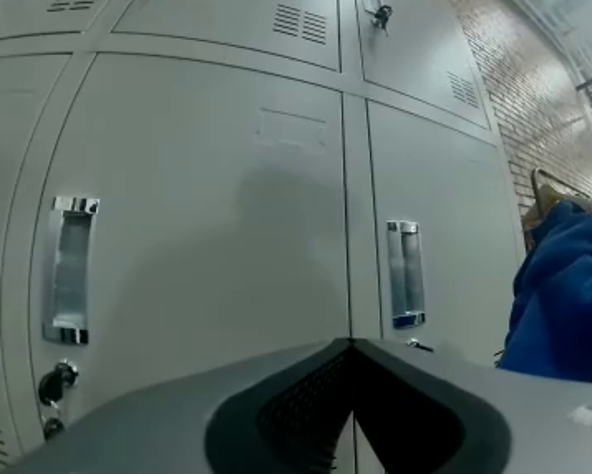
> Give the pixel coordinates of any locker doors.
(221, 212)
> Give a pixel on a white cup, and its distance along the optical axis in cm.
not found
